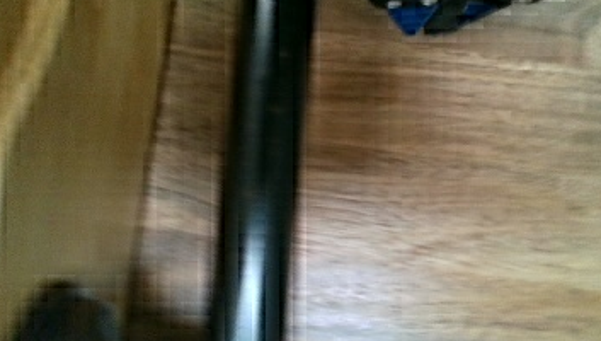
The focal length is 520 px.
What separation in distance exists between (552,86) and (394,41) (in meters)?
0.065

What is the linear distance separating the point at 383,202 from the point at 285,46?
0.286 feet

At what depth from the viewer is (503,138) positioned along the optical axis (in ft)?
0.663

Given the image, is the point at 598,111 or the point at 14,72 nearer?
the point at 14,72

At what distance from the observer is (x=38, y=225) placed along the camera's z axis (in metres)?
0.122

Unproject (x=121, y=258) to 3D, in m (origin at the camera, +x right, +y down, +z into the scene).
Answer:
(-0.060, 0.030, 0.181)

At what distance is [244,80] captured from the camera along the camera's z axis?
133mm

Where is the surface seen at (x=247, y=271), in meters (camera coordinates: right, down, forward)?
(-0.013, 0.024, 0.126)

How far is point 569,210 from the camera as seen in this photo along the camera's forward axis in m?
0.198

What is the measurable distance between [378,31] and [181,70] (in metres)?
0.080

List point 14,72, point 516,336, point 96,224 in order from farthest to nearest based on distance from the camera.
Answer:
point 516,336
point 96,224
point 14,72

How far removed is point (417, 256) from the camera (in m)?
0.197

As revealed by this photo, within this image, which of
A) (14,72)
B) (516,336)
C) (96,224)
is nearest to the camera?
(14,72)

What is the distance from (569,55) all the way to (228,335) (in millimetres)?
171

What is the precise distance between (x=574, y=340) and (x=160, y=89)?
0.181m

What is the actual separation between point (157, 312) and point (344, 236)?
0.243 ft

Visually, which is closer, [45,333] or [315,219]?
[45,333]

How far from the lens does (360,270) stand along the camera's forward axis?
197 mm

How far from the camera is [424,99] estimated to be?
0.205 metres

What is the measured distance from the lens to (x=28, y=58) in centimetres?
11.4

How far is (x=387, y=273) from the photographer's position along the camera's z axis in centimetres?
19.6

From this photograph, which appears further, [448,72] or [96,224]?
[448,72]

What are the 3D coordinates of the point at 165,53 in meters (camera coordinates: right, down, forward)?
(-0.052, -0.046, 0.207)
